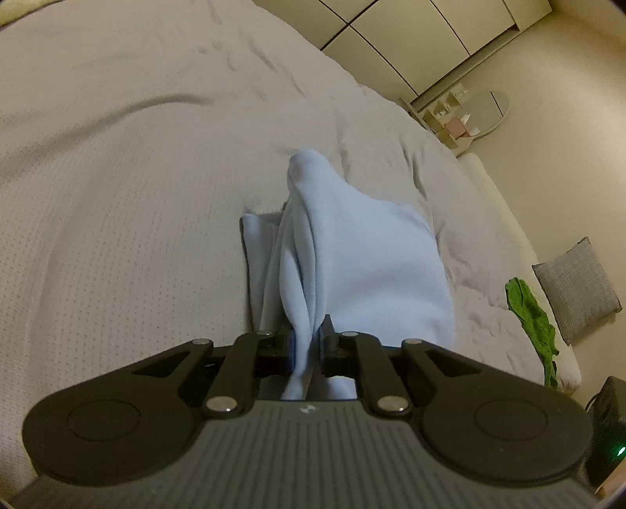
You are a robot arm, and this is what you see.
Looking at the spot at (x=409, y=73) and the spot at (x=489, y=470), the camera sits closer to the spot at (x=489, y=470).
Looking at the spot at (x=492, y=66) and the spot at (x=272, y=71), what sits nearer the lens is the spot at (x=272, y=71).
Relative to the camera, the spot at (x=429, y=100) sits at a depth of 2220 millimetres.
